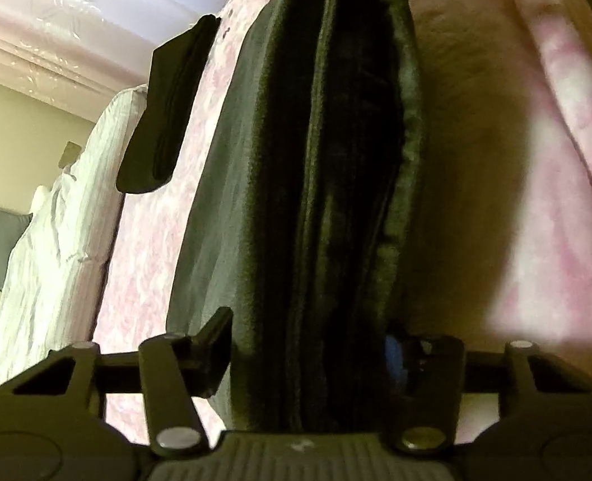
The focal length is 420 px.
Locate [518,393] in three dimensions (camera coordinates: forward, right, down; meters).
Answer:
(0.070, 0.044, 0.031)

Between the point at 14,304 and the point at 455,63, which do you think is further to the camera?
the point at 14,304

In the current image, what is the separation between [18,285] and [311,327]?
159.1cm

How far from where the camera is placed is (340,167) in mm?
124

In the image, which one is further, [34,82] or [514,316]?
[34,82]

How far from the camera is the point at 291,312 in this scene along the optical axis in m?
0.121

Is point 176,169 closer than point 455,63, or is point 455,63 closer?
point 455,63

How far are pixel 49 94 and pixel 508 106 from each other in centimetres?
221.3

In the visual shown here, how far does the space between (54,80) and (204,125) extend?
166.0 cm

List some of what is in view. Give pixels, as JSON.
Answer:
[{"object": "garment", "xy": [310, 174]}]

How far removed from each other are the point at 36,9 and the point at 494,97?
5.972ft

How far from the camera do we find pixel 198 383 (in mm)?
96

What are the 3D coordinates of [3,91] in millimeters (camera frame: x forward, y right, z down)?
(1789, -1629, -807)

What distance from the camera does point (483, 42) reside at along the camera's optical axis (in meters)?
0.165

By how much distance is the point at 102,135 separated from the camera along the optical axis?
1010mm

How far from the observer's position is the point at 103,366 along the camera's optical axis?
0.291 ft

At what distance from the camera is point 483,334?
0.431ft

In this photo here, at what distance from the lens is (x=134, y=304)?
1.879 ft
